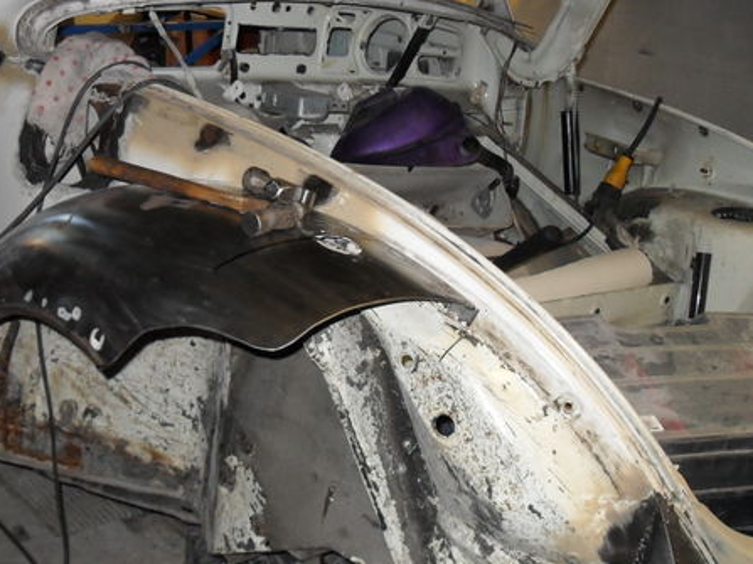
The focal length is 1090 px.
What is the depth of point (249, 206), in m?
1.408
